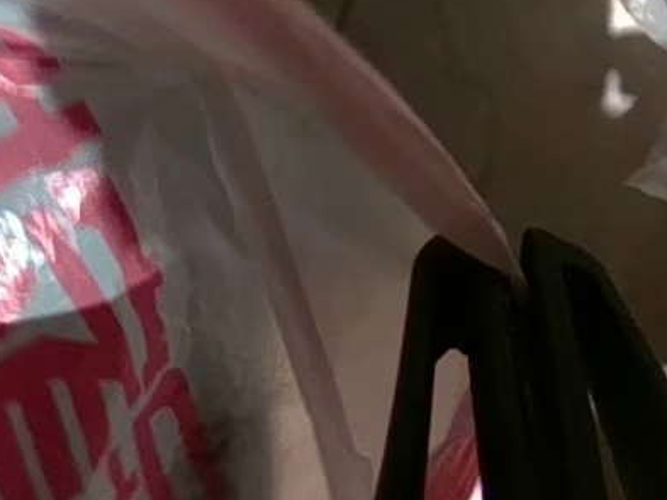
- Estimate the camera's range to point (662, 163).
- around 33.2 centimeters
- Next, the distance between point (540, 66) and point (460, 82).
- around 2.9 centimeters
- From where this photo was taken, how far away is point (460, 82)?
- around 39.1 centimeters
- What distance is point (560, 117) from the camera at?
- around 39.2 centimeters
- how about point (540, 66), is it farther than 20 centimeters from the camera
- yes
